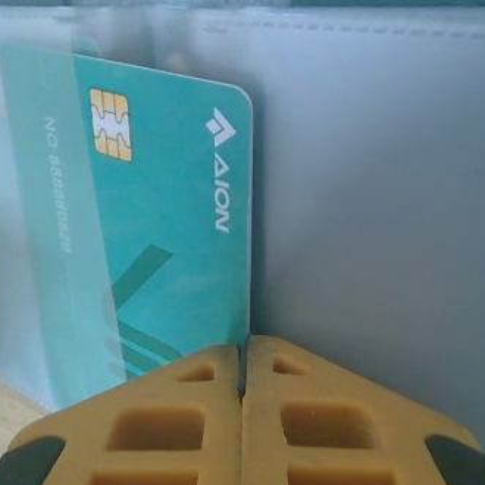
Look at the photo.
Suppose the lens faces north horizontally: is the teal credit card at (133, 156) more to the west or east of the image centre?

West.

Which way should the camera turn, right or left, for the teal credit card at (133, 156) to still be visible after whatever is at the centre of the current view has left the frame?

Left.

